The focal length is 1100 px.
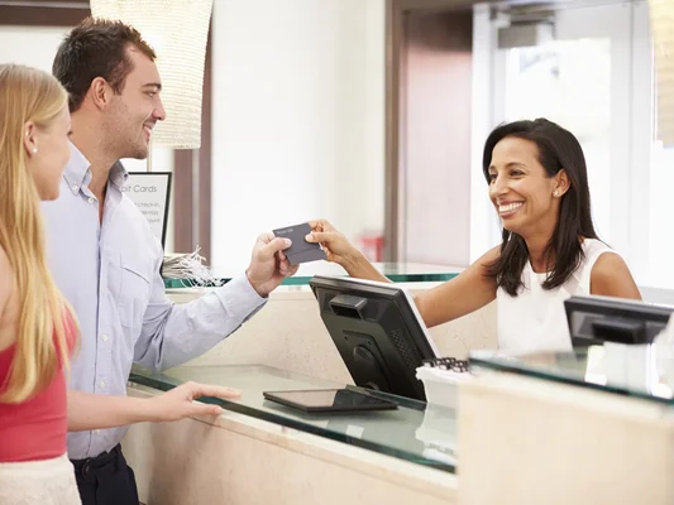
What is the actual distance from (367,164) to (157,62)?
101 inches

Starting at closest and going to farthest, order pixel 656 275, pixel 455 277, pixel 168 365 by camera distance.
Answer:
pixel 168 365 < pixel 455 277 < pixel 656 275

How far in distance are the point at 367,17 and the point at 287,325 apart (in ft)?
9.79

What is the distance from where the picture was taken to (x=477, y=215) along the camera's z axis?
5465 millimetres

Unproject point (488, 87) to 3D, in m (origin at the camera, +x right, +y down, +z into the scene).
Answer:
(0.75, -0.81, 5.44)

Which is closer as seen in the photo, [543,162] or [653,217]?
[543,162]

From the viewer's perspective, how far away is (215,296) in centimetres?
261

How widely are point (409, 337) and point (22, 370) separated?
866 millimetres

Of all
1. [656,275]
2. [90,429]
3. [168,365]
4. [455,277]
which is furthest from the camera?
[656,275]

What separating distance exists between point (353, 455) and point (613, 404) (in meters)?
0.57

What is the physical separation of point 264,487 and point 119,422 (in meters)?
0.35

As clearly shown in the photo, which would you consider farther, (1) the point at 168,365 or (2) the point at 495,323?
(2) the point at 495,323

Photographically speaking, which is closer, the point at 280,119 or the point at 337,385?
the point at 337,385

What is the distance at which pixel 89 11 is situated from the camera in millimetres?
5236

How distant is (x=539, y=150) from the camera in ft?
9.75

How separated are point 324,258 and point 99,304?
24.0 inches

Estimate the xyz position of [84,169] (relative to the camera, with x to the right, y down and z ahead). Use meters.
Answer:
(-0.53, -0.17, 2.33)

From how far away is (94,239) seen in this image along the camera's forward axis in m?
2.36

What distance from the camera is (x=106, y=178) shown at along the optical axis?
2512mm

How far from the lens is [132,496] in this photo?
238 cm

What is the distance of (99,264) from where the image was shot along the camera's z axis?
7.75ft

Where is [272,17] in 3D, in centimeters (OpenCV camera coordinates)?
(-32, -117, 549)

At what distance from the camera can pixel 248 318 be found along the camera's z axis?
2.63 meters
